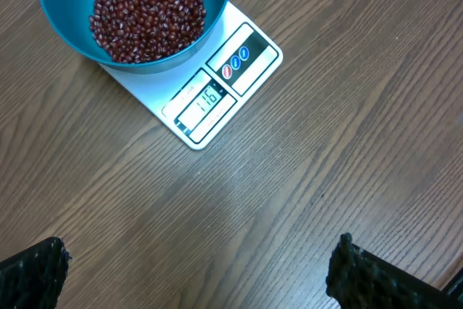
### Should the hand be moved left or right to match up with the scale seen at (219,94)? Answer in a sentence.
With the gripper as reference, the scale seen at (219,94) sits to the right.

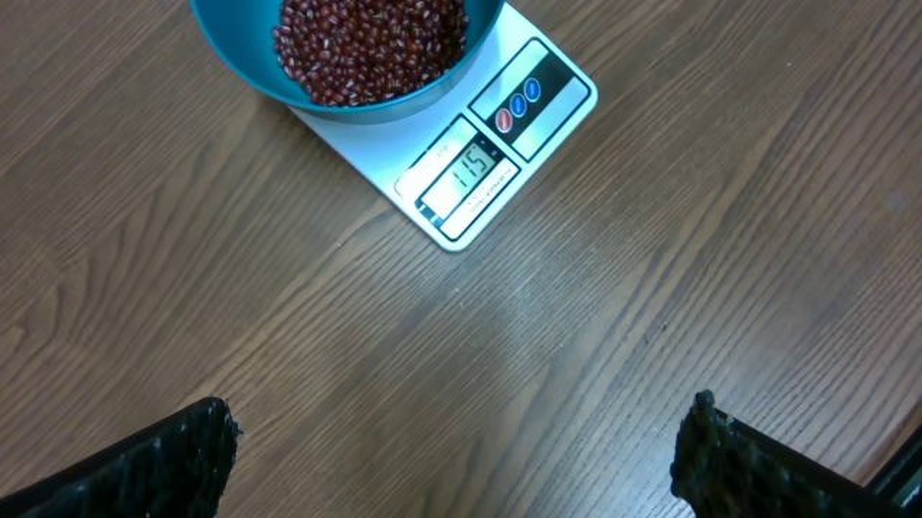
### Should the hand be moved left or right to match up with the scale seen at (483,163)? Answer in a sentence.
With the gripper as reference, the scale seen at (483,163) sits to the right.

